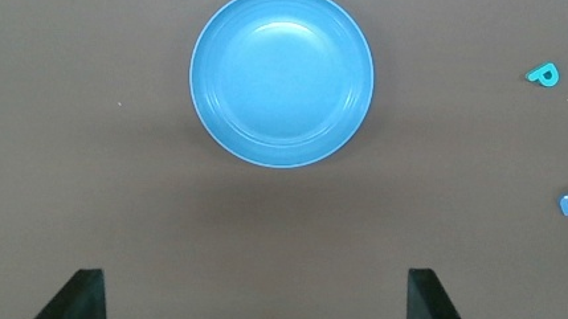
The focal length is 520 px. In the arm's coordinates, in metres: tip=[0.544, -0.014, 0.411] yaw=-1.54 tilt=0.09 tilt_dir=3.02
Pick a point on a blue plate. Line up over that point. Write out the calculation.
Blue plate: at (281, 77)
Going straight down, the gripper lands at: (285, 77)
Gap right in the picture ≈ -0.005 m
Gap up in the picture ≈ 0.000 m
Picture right, in the arm's axes = (cos(yaw), sin(yaw)) = (cos(-1.54), sin(-1.54)) = (0.031, -1.000)
Picture up, in the arm's axes = (-sin(yaw), cos(yaw)) = (1.000, 0.031)
Move = gap right × picture right + gap up × picture up = -0.005 × (0.031, -1.000) + 0.000 × (1.000, 0.031) = (0.000, 0.005) m
Goal = tip + move = (0.544, -0.014) + (0.000, 0.005) = (0.544, -0.009) m
Distance to move = √(0.000² + 0.005²) = 0.005 m
Already lined up (within 0.02 m)? 0.005 < 0.02, so yes
